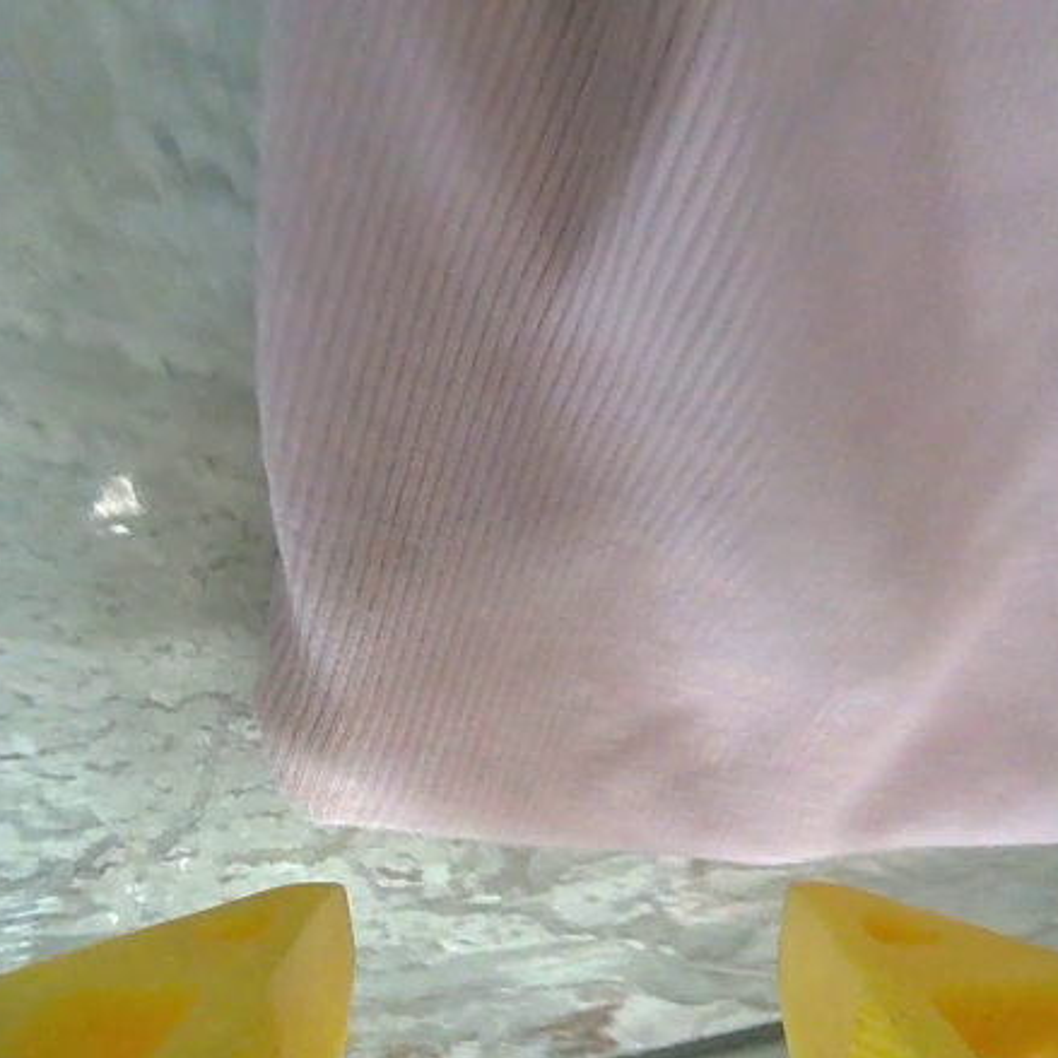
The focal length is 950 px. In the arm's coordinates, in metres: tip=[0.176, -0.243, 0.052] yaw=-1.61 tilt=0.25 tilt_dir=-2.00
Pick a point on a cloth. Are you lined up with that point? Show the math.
Cloth: at (789, 420)
Spot straight below the gripper: (506, 735)
Error right in the picture ≈ 0.034 m
Error up in the picture ≈ 0.038 m
Picture right, in the arm's axes = (cos(yaw), sin(yaw)) = (cos(-1.61), sin(-1.61)) = (-0.039, -0.999)
Picture up, in the arm's axes = (-sin(yaw), cos(yaw)) = (0.999, -0.039)
Move = error right * picture right + error up * picture up = 0.034 * (-0.039, -0.999) + 0.038 * (0.999, -0.039) = (0.037, -0.035) m
Goal = tip + move = (0.176, -0.243) + (0.037, -0.035) = (0.213, -0.278) m
Distance to move = sqrt(0.037^2 + (-0.035)^2) = 0.051 m
Lined up (within 0.02 m)? 0.051 >= 0.02, so no
